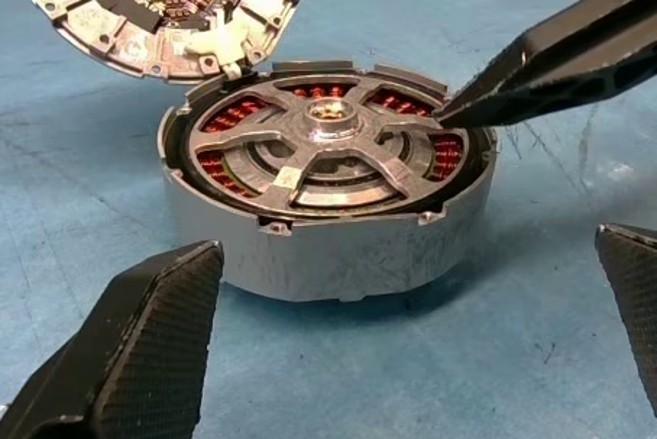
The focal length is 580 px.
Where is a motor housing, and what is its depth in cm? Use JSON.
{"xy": [326, 244], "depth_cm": 13.3}
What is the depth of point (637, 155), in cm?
22.0
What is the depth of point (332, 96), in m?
0.189
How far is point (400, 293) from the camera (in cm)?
15.8
